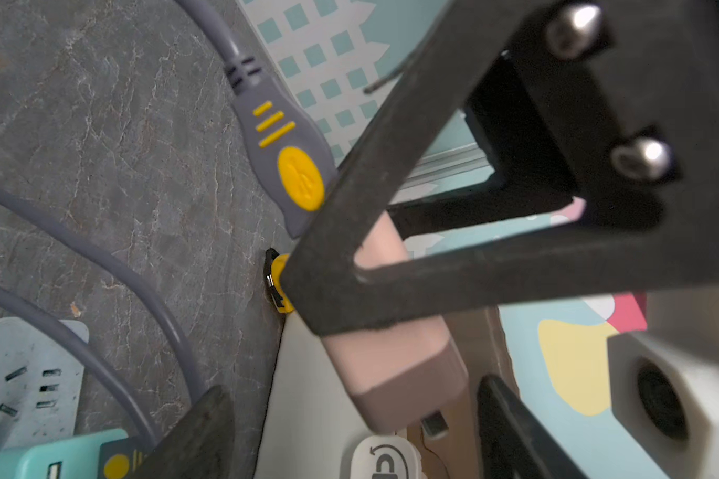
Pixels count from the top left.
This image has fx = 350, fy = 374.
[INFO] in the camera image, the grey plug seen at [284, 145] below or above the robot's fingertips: above
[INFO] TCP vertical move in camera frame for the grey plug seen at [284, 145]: up
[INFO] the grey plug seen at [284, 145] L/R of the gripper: left
